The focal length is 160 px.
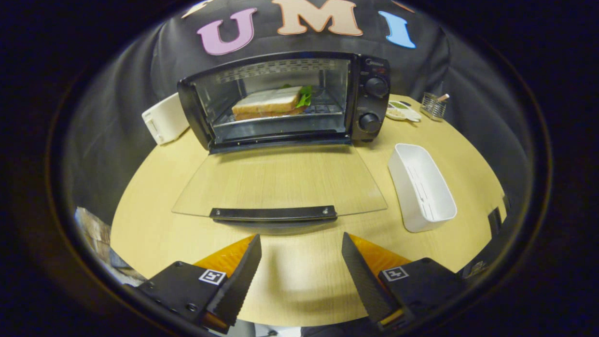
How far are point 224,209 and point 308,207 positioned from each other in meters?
0.103

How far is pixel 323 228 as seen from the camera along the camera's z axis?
18.8 cm

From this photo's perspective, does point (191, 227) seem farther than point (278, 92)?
No

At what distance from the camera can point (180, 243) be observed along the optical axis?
0.572ft

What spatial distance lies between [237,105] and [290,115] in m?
0.092

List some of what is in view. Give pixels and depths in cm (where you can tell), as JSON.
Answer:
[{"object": "table", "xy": [149, 227]}, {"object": "toaster oven", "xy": [284, 99], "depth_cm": 22.2}]

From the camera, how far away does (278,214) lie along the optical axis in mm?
167

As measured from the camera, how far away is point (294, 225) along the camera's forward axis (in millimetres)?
173

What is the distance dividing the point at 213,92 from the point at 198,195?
23.0cm

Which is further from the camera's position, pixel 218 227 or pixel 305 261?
pixel 218 227

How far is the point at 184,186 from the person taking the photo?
0.255 meters

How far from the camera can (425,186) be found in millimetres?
212

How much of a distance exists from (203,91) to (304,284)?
0.369 m

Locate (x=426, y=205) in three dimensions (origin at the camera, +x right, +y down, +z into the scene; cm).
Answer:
(20.9, 6.7, 19.1)

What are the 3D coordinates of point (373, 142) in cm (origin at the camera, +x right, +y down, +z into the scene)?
(15.7, -6.6, 30.8)

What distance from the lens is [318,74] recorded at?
1.241 ft

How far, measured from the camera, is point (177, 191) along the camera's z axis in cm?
24.8
